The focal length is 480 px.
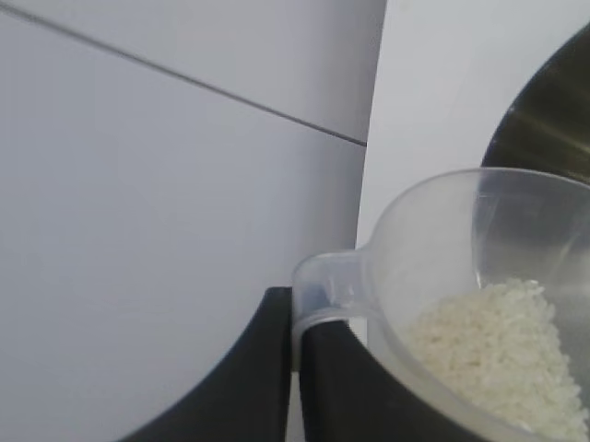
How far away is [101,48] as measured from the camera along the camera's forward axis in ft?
1.238

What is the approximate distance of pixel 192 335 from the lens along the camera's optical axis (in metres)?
0.439

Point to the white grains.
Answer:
[502, 354]

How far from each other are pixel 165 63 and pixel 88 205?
0.444ft

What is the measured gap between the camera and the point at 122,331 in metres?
0.400

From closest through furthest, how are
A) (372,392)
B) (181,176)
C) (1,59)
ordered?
(372,392) < (1,59) < (181,176)

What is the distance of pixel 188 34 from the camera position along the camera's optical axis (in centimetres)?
41.9

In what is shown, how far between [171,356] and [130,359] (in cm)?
3.7

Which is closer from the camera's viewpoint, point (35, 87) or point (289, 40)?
point (35, 87)

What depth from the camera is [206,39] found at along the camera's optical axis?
430 mm

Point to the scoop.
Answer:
(461, 305)

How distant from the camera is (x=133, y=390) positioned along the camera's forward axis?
0.407 m

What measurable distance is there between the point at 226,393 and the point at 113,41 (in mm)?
375

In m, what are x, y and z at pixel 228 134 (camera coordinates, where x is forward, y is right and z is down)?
(0.456, -0.070, -0.071)

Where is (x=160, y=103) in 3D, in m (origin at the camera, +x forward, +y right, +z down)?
(0.408, -0.119, -0.090)

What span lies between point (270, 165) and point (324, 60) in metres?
0.132

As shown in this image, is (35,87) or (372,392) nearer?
(372,392)

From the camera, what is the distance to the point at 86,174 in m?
0.375

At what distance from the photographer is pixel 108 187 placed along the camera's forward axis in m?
0.385
